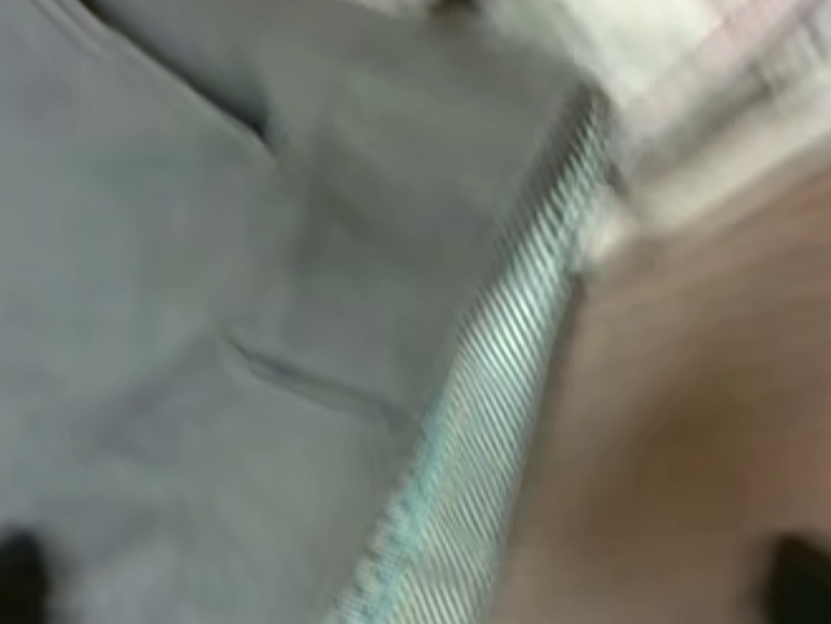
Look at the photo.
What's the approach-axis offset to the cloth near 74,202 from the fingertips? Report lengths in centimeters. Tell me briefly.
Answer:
Around 15.5 cm to go.
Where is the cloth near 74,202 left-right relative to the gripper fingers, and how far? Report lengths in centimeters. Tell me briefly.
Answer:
9.9 cm left, approximately.
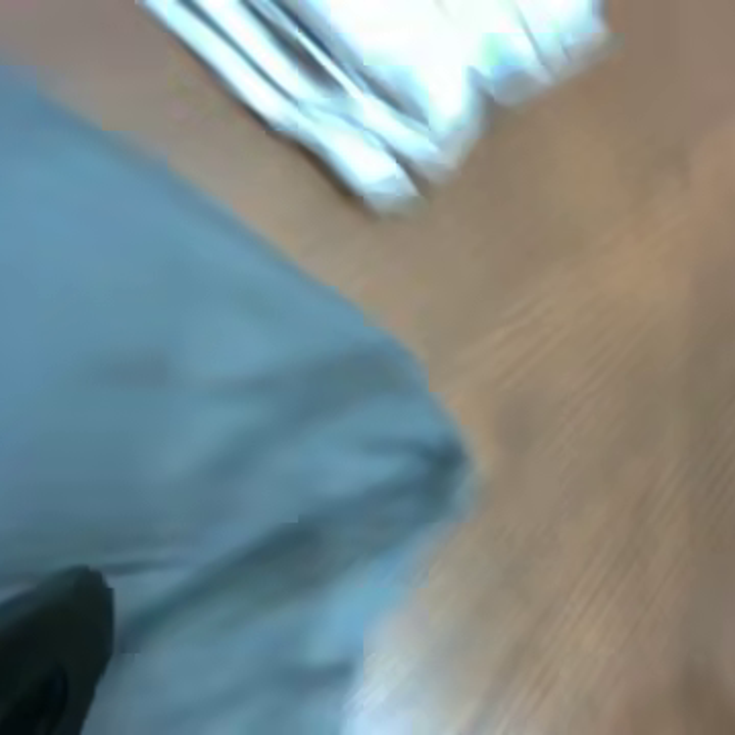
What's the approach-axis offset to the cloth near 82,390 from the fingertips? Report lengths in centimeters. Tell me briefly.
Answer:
Around 20.7 cm to go.
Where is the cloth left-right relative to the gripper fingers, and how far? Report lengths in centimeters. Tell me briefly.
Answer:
16.6 cm left, approximately.
